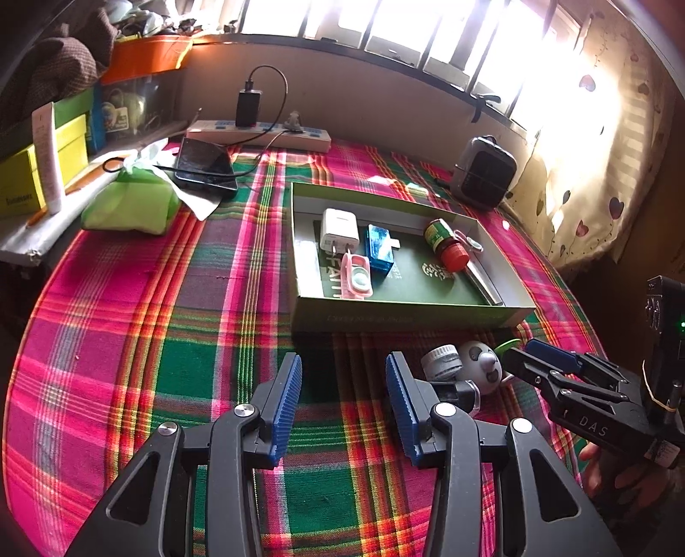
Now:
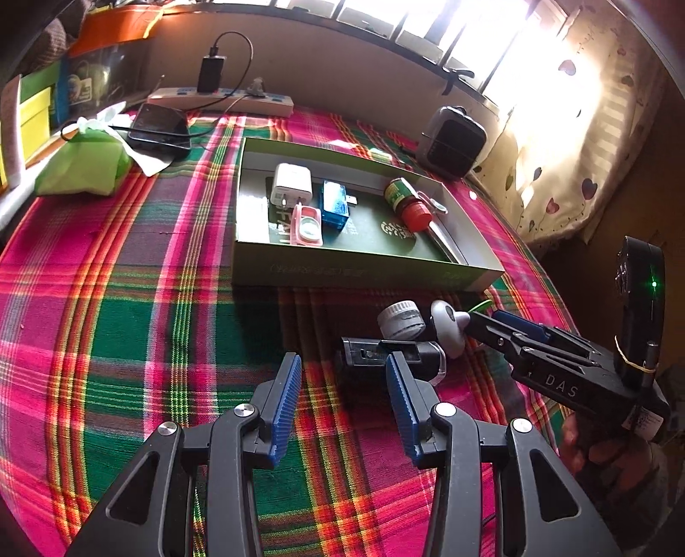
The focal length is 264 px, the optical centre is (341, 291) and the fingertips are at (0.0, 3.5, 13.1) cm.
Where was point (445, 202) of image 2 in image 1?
[480, 239]
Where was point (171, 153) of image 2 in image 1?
[218, 193]
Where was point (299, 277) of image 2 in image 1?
[353, 325]
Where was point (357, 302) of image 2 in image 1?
[403, 345]
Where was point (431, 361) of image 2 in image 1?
[467, 398]
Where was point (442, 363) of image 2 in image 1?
[477, 400]
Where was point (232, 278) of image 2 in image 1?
[292, 325]
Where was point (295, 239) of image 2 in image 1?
[347, 288]
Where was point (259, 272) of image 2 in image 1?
[317, 321]
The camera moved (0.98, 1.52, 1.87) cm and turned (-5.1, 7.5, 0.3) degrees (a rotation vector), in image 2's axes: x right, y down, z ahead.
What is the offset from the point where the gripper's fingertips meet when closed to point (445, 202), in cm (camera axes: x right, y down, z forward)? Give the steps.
Same point in image 1: (480, 239)
Lens distortion: too large to triangulate
Depth by eye ≈ 29.7 cm
Right of the camera ≈ 12.8 cm
Down from the camera ≈ -11.0 cm
From the fingertips = (right, down, depth) − fingertips = (12.8, -11.0, 29.7) − (0.0, 3.5, 13.1) = (12.8, -14.5, 16.6) cm
Between the fingers? no
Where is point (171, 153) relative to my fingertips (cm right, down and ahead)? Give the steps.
Same point in image 1: (218, 193)
Lens distortion: too large to triangulate
Depth by eye ≈ 19.4 cm
Right of the camera ≈ -16.8 cm
Down from the camera ≈ -13.6 cm
From the fingertips = (right, down, depth) − fingertips = (-16.8, -13.6, 19.4) − (0.0, 3.5, 13.1) = (-16.8, -17.1, 6.3) cm
Between the fingers? no
